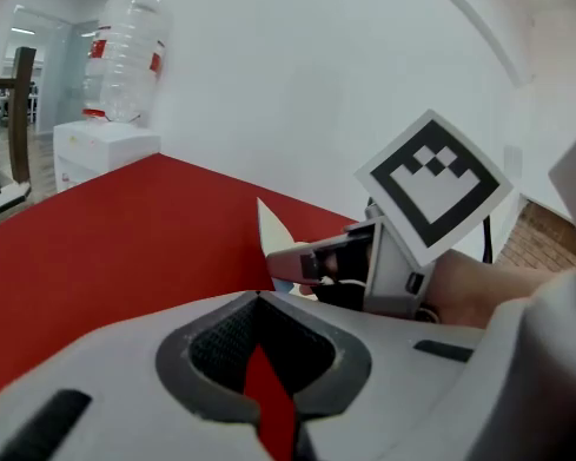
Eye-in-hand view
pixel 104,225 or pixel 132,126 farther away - pixel 132,126
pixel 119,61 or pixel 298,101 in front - pixel 119,61
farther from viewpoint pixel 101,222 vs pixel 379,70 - pixel 379,70
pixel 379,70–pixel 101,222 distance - 99.0 cm
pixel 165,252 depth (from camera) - 24.4 cm
